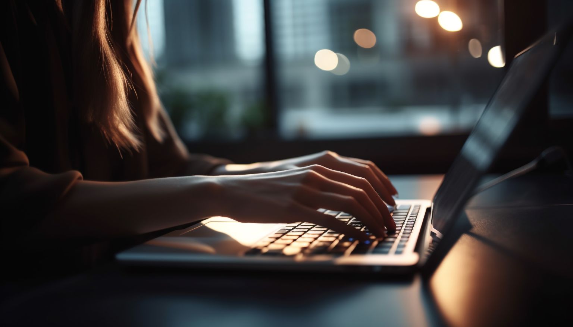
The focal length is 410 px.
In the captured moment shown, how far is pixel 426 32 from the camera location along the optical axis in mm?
1979

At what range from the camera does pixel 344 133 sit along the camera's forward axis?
202 cm

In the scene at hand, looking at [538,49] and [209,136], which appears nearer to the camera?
[538,49]

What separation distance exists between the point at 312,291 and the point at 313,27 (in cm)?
194

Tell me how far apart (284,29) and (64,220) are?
1818mm

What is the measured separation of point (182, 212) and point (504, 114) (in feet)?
1.34

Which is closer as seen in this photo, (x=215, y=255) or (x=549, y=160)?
(x=215, y=255)

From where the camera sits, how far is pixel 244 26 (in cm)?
217

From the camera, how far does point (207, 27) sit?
2293 mm

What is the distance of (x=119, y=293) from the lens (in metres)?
0.42

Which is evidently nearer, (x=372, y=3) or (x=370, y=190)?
(x=370, y=190)

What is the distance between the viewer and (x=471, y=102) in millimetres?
1930

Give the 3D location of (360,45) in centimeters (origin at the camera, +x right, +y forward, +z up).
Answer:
(38, 208, 60)

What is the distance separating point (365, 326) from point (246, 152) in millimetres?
1739

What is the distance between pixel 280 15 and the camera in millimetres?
2105

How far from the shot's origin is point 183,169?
40.7 inches

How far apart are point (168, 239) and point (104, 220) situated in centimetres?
8

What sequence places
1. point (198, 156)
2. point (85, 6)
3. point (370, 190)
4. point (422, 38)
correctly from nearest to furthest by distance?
point (370, 190), point (85, 6), point (198, 156), point (422, 38)

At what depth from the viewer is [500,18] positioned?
172 cm

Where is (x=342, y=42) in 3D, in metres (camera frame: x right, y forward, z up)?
(0.29, 2.10, 0.62)

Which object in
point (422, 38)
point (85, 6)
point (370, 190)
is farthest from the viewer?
point (422, 38)

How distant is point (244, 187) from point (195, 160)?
0.56 meters

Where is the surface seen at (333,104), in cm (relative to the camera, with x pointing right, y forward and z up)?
(25, 219, 32)
